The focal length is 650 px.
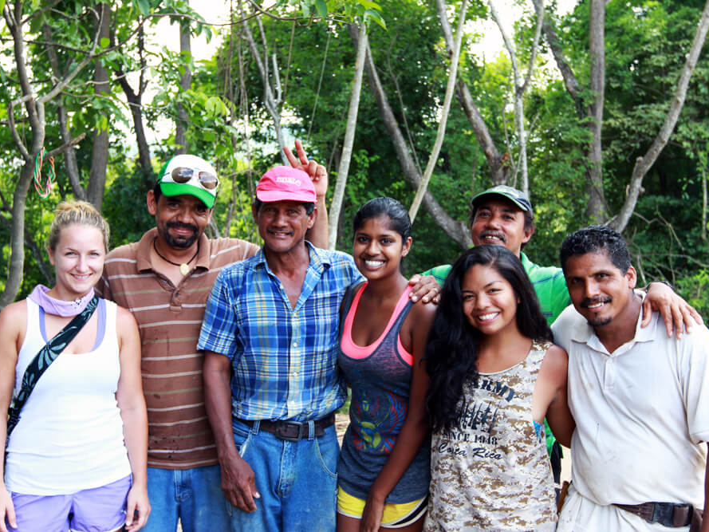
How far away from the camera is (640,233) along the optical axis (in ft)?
45.2

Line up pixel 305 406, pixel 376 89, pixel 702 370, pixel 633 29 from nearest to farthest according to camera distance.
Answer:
pixel 702 370 → pixel 305 406 → pixel 376 89 → pixel 633 29

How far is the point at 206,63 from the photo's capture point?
961 centimetres

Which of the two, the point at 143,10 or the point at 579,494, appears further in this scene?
the point at 143,10

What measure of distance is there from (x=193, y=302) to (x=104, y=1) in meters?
1.45

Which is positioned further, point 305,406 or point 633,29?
point 633,29

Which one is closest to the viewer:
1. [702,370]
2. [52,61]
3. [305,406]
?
[702,370]

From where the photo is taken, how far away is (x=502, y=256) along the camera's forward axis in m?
2.44

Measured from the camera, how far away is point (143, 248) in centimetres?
280

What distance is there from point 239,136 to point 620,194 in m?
11.1

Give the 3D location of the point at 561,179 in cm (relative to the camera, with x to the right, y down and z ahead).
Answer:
(388, -162, 1219)

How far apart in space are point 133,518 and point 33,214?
1169 cm

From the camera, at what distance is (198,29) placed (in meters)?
3.87

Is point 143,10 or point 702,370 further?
point 143,10

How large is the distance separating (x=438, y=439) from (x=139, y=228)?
10.9 m

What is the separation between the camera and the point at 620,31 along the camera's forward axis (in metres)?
13.6

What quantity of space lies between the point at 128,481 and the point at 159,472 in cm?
21

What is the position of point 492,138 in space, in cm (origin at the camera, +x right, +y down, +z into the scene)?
(274, -253, 1287)

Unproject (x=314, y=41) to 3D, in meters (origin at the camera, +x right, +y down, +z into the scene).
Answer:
(-0.73, -4.12, 11.86)

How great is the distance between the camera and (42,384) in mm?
2326

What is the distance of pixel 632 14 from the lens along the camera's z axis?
13311 mm

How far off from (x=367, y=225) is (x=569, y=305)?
94 cm

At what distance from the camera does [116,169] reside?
13.3m
